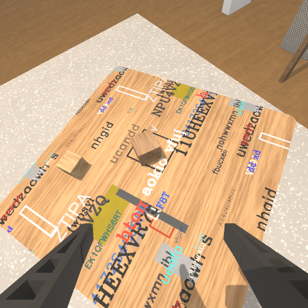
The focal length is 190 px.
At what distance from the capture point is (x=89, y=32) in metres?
2.053

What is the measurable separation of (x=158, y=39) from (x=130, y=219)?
1.645 ft

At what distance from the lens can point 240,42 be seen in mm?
1744

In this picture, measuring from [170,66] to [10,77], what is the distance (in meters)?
2.059

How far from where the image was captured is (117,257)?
306mm

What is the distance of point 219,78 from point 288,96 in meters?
1.276

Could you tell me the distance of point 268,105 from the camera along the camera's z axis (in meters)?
0.418

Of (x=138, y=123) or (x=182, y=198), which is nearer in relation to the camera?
(x=182, y=198)

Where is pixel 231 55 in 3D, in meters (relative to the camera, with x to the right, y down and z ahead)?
(0.659, -0.843, 1.676)

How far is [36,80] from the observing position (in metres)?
0.528

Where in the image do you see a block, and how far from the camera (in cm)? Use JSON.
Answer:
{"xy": [145, 147], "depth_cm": 34.4}

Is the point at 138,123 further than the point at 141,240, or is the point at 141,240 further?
the point at 138,123

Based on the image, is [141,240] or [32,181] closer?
[141,240]

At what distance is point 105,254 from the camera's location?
30.9 centimetres

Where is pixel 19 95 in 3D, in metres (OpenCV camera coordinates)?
(-0.368, -0.158, 0.505)

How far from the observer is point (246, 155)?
36.7cm

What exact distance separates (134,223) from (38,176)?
22.7 centimetres

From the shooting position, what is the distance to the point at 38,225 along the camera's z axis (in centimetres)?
33.9
